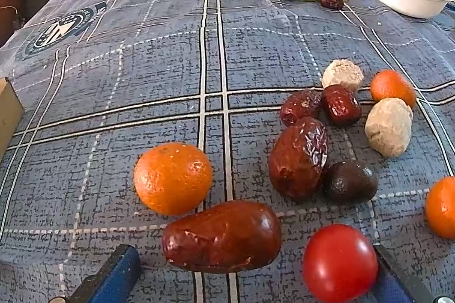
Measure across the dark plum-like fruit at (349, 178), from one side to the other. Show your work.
Real size ≈ 2.0 cm
Edge pixels: (347, 160), (352, 203)
Apparent size = √((352 − 347)² + (203 − 160)²) = 43 px
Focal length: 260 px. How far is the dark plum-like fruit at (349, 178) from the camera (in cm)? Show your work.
Depth = focal length × real size ÷ apparent size = 260 × 2.0 ÷ 43 = 12.1 cm
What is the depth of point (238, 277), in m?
0.105
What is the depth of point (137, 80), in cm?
17.9
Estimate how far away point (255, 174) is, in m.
0.133
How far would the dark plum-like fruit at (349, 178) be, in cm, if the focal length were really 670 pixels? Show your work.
Depth = focal length × real size ÷ apparent size = 670 × 2.0 ÷ 43 = 31.2 cm
